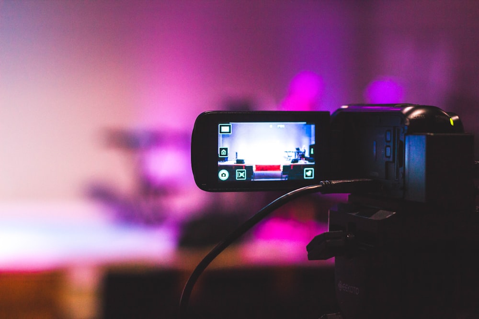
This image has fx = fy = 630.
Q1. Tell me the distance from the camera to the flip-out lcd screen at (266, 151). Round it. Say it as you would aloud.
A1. fourteen inches

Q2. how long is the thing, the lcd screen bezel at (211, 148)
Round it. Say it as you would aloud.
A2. three inches

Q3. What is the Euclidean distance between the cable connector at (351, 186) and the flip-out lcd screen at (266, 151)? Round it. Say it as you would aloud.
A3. two inches

